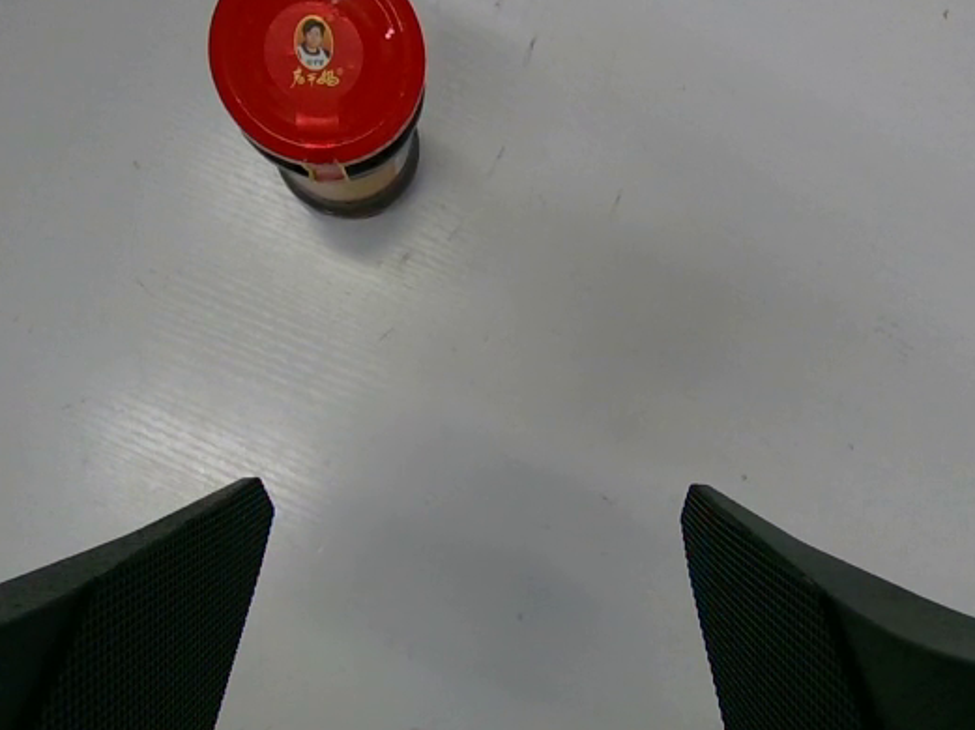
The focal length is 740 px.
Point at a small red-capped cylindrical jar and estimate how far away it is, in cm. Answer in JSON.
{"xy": [313, 38], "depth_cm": 22.3}
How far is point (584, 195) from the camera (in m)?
0.369
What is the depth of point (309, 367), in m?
0.361
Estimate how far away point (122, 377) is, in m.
0.350
